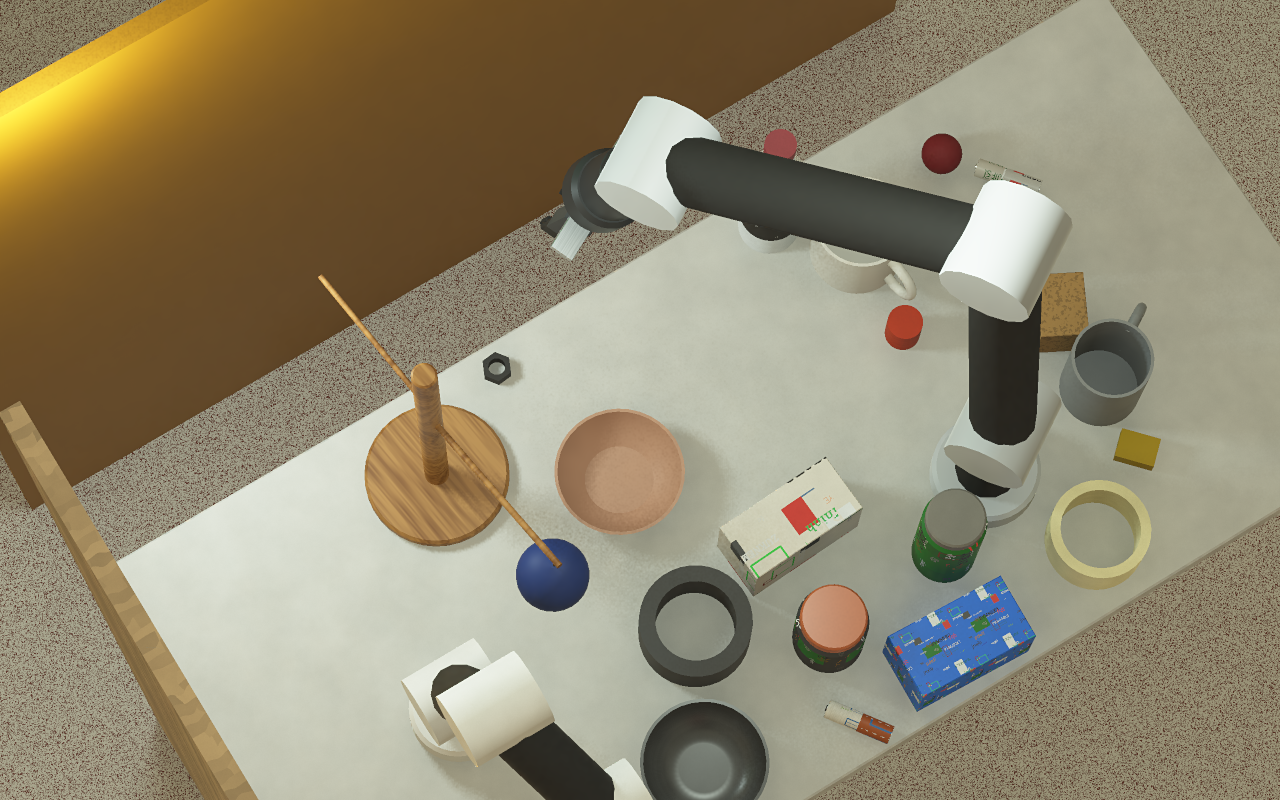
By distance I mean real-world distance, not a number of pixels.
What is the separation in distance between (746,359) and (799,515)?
0.637 feet

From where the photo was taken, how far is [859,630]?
3619 mm

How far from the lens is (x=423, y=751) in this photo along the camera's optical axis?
12.066ft

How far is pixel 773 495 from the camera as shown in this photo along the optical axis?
3676mm

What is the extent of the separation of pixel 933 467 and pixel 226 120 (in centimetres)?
74.9

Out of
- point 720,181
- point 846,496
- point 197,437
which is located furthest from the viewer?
point 197,437

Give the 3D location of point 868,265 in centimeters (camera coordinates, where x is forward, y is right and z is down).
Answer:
(372.7, 21.7, -12.8)

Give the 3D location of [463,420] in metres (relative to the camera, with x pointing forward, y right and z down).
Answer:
(3.753, -0.169, 0.020)

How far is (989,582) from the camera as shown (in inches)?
144.10

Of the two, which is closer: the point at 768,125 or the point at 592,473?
the point at 592,473

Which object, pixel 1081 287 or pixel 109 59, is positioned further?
pixel 1081 287

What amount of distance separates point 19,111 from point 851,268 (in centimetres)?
81.2

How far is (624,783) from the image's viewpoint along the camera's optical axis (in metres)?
3.394

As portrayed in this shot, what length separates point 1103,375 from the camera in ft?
12.420

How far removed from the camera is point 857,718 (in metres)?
3.674

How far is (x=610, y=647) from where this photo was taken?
3.708m

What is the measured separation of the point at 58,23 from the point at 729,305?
3.886 ft
